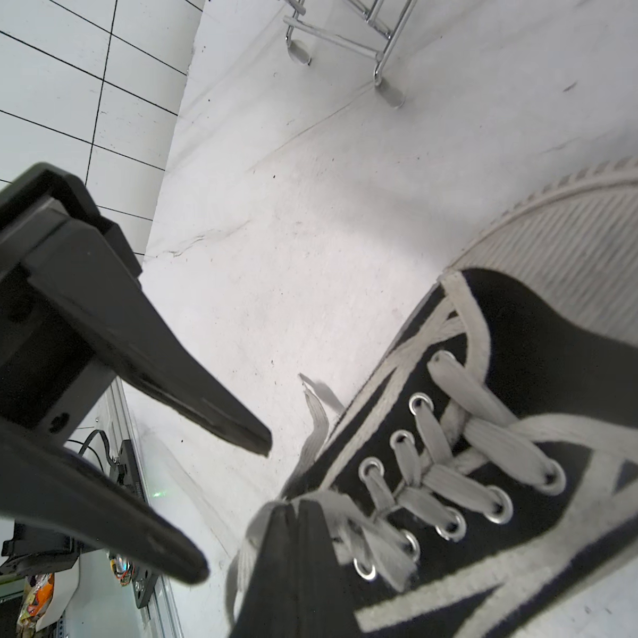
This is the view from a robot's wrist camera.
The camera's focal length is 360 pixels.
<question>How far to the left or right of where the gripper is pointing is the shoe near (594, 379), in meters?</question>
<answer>0.077 right</answer>
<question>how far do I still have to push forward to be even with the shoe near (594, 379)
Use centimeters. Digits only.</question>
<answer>1.4</answer>
